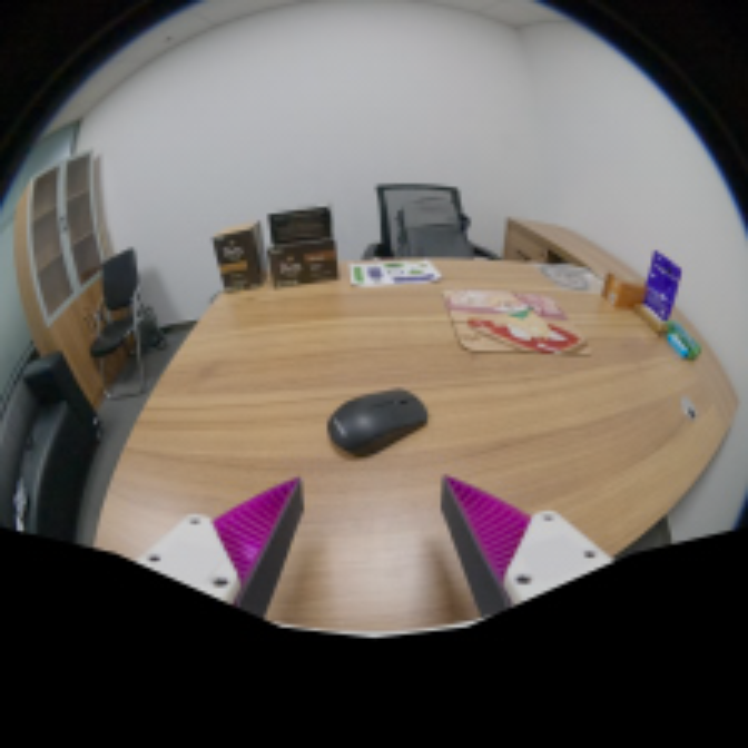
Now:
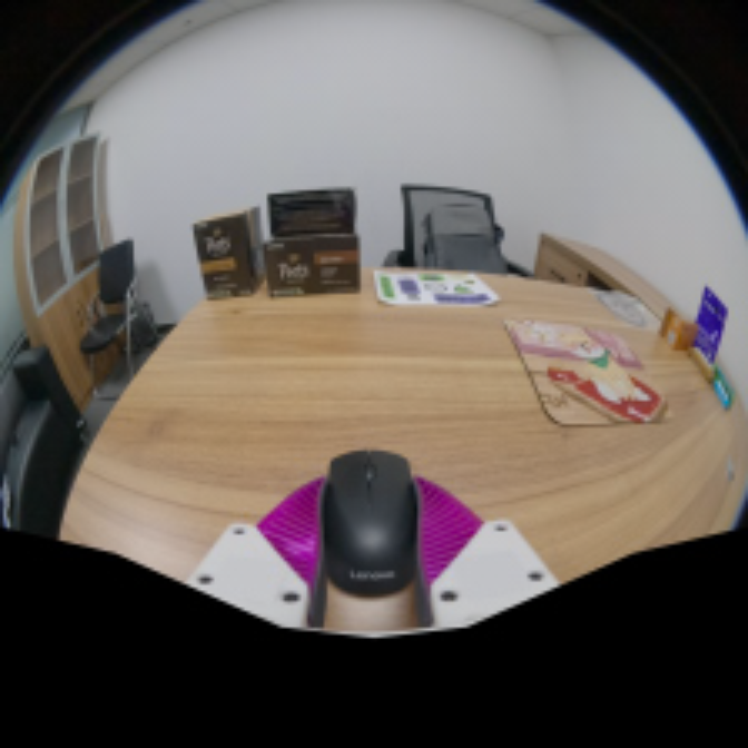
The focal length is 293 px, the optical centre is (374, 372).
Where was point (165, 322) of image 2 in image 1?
[169, 322]
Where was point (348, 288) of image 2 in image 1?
[330, 277]
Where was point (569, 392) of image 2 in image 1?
[483, 333]
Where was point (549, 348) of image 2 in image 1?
[474, 307]
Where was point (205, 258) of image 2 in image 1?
[223, 262]
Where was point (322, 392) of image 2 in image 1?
[314, 340]
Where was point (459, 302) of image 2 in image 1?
[411, 281]
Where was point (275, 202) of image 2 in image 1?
[273, 219]
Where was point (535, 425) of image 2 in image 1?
[450, 351]
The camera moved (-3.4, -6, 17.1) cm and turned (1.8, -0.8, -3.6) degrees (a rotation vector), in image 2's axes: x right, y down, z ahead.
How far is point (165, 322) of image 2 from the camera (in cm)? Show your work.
Same point in image 1: (169, 322)
Lens distortion: too large to triangulate
Depth by eye: about 173.7 cm
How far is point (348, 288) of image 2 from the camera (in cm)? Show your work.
Same point in image 1: (330, 277)
Lens distortion: small
With the camera's turn undone = (330, 277) rotated by (-1.8, 0.8, 3.6) degrees = (340, 285)
Shift in x = 340 - 348 = -8 px, too small to triangulate
Depth by eye: about 44.8 cm
